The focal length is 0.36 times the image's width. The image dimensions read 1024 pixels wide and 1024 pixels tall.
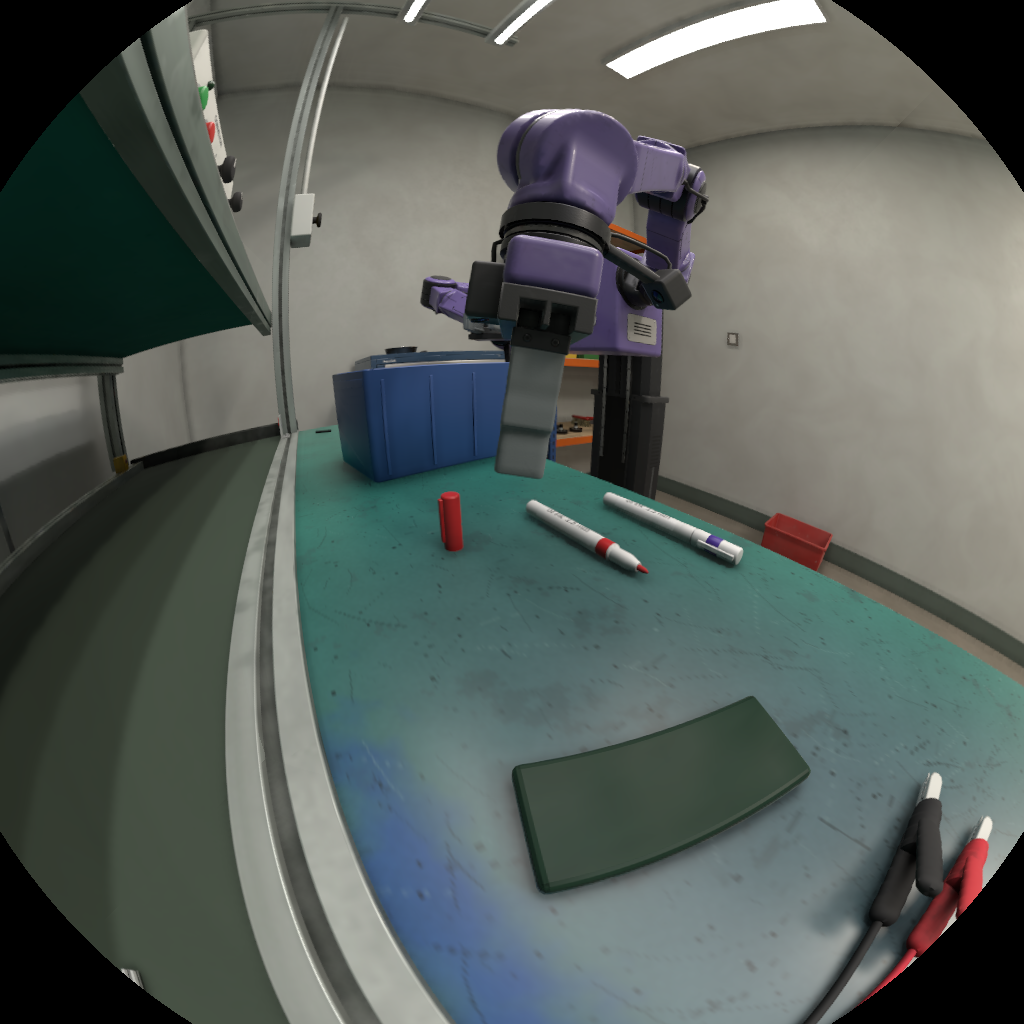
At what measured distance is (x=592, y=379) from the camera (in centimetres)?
243.2

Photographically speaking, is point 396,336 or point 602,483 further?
point 396,336

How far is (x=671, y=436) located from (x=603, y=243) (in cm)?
260.7

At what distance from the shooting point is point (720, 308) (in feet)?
6.06

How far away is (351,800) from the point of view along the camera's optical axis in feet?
0.28

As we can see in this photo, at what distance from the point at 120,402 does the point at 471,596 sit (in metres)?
1.27

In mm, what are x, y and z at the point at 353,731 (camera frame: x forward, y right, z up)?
(112, -60, -84)

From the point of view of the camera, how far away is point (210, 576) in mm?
200

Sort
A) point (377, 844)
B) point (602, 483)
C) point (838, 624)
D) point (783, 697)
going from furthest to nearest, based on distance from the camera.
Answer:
point (602, 483)
point (838, 624)
point (783, 697)
point (377, 844)

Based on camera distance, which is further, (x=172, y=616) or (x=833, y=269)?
(x=833, y=269)

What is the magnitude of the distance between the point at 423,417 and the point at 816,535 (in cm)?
227.2

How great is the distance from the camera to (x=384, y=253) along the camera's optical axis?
1447mm

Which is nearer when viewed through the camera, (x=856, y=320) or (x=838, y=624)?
(x=838, y=624)

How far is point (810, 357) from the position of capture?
4.750ft

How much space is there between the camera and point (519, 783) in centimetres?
8.9

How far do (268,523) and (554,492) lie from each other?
0.27 meters

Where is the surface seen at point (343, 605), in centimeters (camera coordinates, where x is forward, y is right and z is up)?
(18.5, -9.5, -5.3)

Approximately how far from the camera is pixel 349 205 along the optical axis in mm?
1238

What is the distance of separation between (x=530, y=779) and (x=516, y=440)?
166mm

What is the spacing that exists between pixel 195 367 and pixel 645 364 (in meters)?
1.88

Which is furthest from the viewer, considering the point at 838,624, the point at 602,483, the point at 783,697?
the point at 602,483

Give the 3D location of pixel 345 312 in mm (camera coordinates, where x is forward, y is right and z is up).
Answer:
(1474, -819, 981)

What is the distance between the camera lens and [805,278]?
50.70 inches
